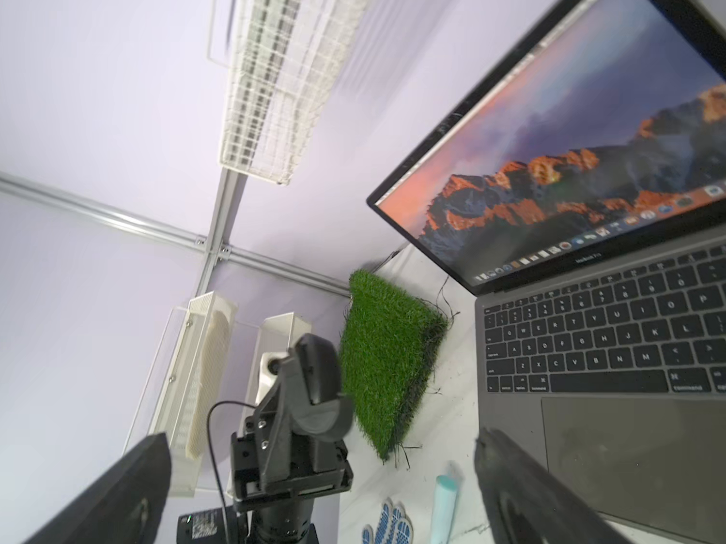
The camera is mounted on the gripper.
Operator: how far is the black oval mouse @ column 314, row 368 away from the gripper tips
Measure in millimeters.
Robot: 112
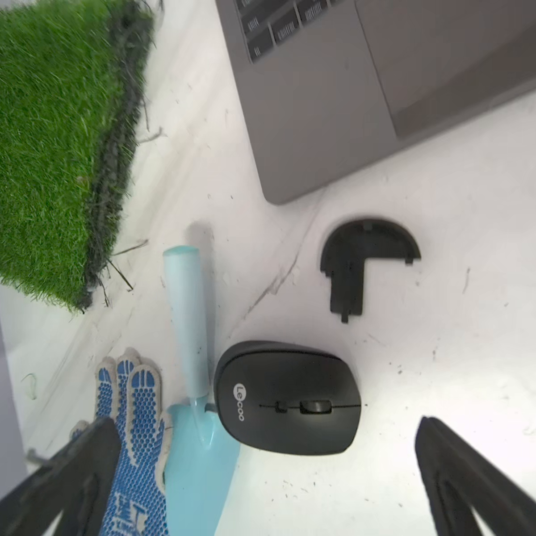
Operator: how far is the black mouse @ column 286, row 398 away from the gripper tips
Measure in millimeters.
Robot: 88
